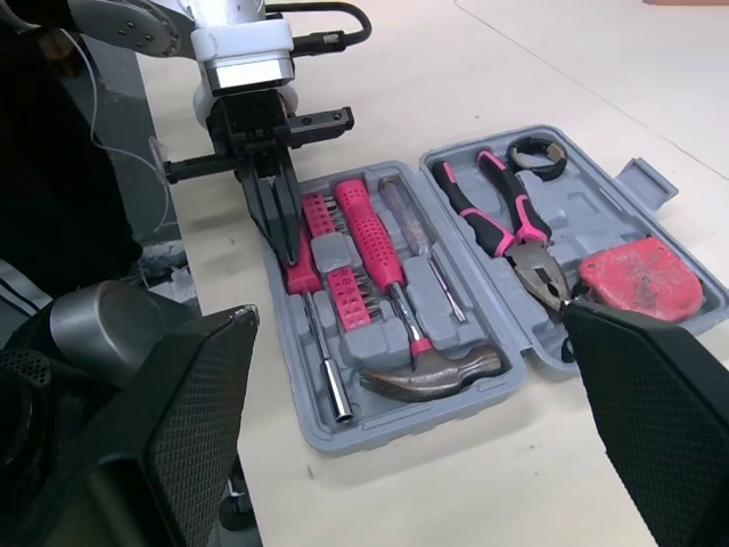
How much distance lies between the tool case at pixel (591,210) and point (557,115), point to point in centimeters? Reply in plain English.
~14.5 centimeters

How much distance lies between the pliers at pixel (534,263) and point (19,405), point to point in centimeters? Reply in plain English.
~32.6 centimeters

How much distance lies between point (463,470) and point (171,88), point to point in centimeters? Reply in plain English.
~48.2 centimeters

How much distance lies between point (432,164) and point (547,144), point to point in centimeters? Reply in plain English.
~9.5 centimeters

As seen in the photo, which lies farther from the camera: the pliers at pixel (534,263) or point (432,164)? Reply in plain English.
Point (432,164) is further away.

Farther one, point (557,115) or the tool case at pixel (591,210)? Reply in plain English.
Point (557,115) is the farther one.

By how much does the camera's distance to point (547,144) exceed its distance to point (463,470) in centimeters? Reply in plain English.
It's 13.5 centimeters farther away.

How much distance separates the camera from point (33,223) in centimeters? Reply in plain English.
Close to 81.1 centimeters.

